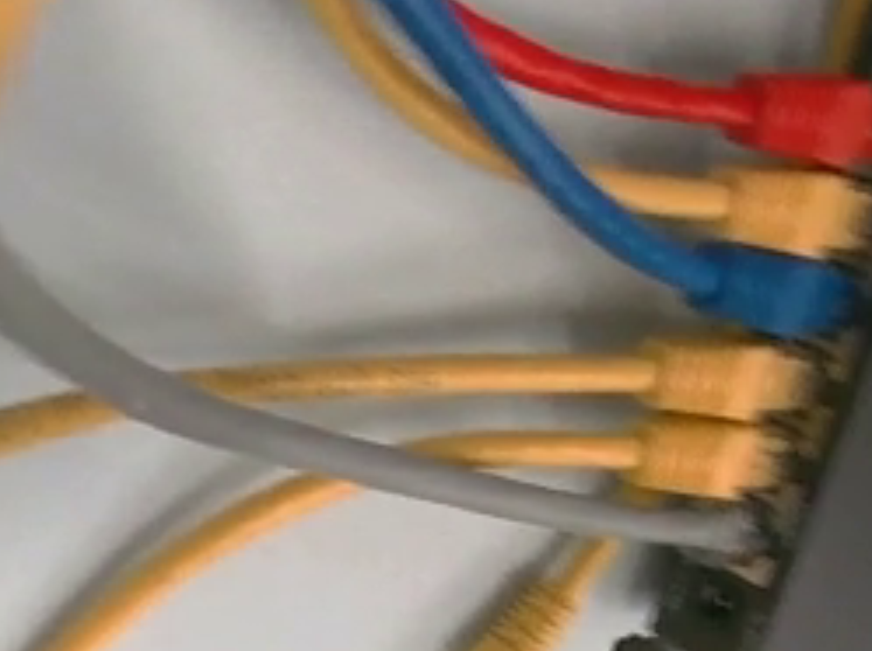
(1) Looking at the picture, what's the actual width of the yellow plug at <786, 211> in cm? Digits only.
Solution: 1.3
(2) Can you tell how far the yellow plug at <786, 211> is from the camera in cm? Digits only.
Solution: 20.8
